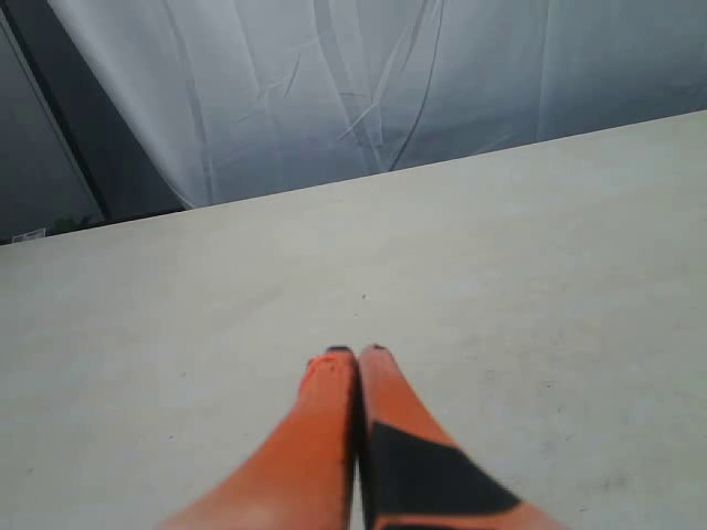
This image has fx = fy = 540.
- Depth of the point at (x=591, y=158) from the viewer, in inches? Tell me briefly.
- I'd say 28.4 in.
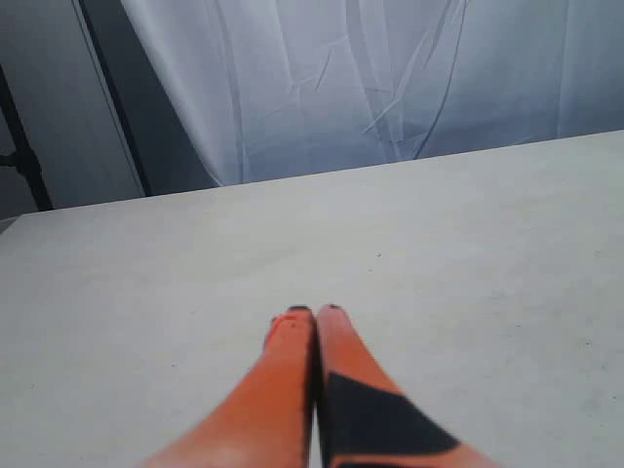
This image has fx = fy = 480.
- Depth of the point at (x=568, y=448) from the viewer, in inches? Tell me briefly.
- I'd say 11.3 in.
